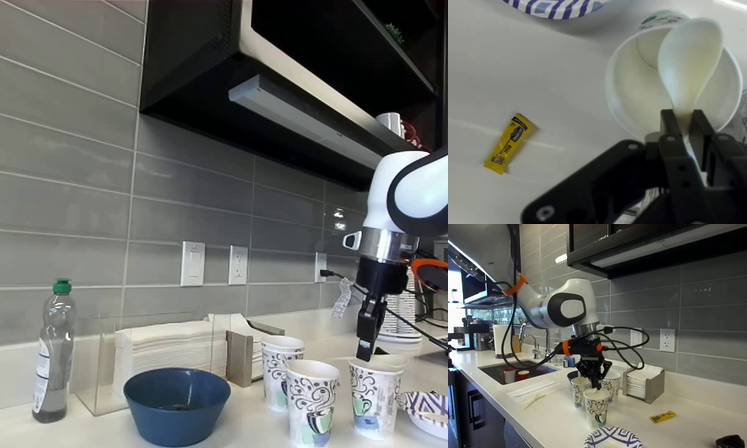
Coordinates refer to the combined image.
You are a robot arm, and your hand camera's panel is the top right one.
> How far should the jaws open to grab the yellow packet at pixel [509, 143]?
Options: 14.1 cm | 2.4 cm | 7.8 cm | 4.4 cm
2.4 cm
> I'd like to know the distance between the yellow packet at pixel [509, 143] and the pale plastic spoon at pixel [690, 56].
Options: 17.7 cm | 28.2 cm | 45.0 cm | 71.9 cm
28.2 cm
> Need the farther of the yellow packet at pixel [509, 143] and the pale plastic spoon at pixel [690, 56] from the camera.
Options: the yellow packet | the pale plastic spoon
the yellow packet
